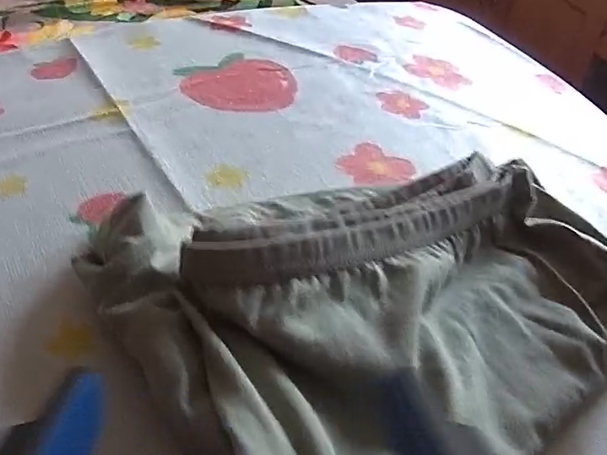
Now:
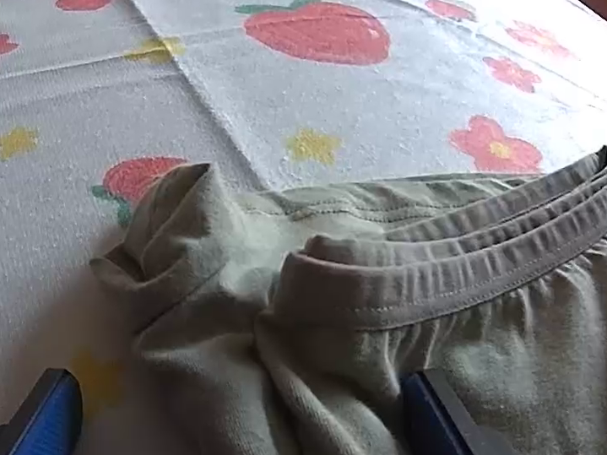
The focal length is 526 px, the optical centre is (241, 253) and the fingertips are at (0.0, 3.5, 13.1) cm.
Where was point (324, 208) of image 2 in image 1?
[229, 219]
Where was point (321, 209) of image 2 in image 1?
[227, 220]
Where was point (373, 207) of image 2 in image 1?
[266, 216]
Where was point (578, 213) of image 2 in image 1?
[432, 211]
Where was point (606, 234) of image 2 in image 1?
[457, 228]
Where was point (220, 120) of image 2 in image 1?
[159, 162]
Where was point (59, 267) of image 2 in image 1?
[49, 267]
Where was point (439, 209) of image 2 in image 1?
[316, 212]
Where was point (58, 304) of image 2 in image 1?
[50, 290]
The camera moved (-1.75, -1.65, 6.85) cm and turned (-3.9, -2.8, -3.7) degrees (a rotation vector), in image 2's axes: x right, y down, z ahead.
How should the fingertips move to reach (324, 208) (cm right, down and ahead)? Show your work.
Same point in image 1: (229, 219)
Lens distortion: small
Corrected for the turn = (229, 219) rotated by (3.9, 2.8, 3.7) degrees = (258, 183)
Disparity in x = 258 - 324 = -66 px
Pixels from centre = 258 - 241 = 17 px
Depth = (focal length × move right - pixels from centre × move ahead) / disparity = (526 × (-1.75) - 17 × 6.85) / (-66) = (-920.5 - 116.45) / (-66) = -1036.95 / (-66) = 15.7 cm
Right of the camera = (x - centre x) × depth / focal length = (324 - 241) × 15.7 / 526 = 2.5 cm
Down from the camera = (y - centre y) × depth / focal length = (208 - 253) × 15.7 / 526 = -1.3 cm
Offset = (right, down, depth) - fingertips = (2.5, -1.3, 15.7) - (0.0, 3.5, 13.1) = (2.5, -4.8, 2.6) cm
Would closing now pinch that exact spot? no
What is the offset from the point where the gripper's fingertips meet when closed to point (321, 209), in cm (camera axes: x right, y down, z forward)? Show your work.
Same point in image 1: (227, 220)
Lens distortion: small
Corrected for the turn = (227, 220) rotated by (3.9, 2.8, 3.7) degrees = (256, 184)
Disparity in x = 256 - 321 = -65 px
Pixels from centre = 256 - 241 = 15 px
Depth = (focal length × move right - pixels from centre × move ahead) / disparity = (526 × (-1.75) - 15 × 6.85) / (-65) = (-920.5 - 102.75) / (-65) = -1023.25 / (-65) = 15.7 cm
Right of the camera = (x - centre x) × depth / focal length = (321 - 241) × 15.7 / 526 = 2.4 cm
Down from the camera = (y - centre y) × depth / focal length = (209 - 253) × 15.7 / 526 = -1.3 cm
Offset = (right, down, depth) - fingertips = (2.4, -1.3, 15.7) - (0.0, 3.5, 13.1) = (2.4, -4.8, 2.6) cm
Would closing now pinch that exact spot? no
